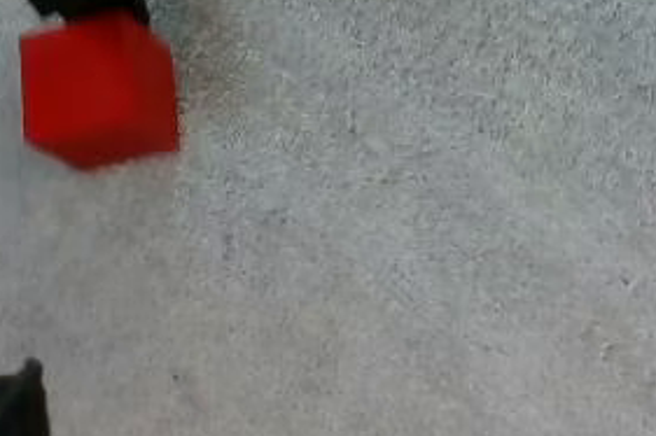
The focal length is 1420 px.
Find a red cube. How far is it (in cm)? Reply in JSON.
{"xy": [96, 75], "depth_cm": 46.8}
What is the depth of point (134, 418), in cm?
45.7
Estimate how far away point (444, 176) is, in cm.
46.5
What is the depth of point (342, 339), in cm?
44.8
